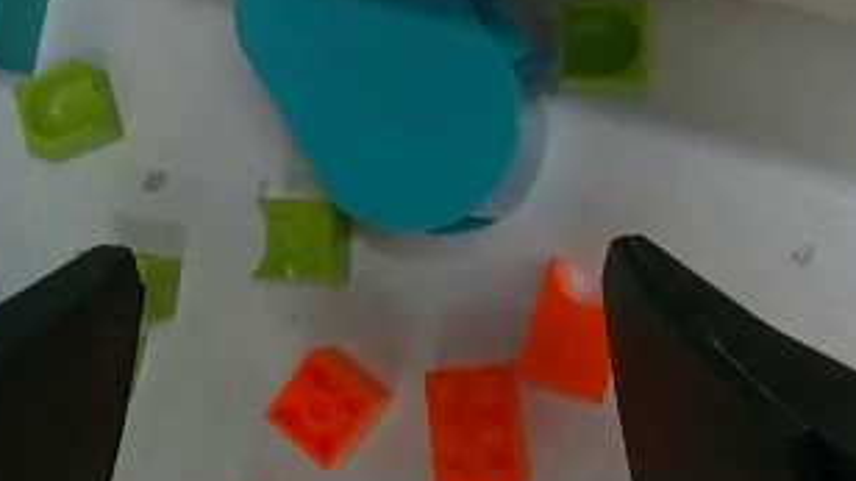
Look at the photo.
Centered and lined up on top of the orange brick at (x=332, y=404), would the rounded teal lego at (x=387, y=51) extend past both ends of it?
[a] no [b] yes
b

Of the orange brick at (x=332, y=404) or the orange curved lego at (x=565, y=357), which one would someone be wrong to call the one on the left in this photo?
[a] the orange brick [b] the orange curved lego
b

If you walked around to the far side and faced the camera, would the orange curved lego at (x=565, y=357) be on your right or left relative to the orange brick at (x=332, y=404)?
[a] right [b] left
b

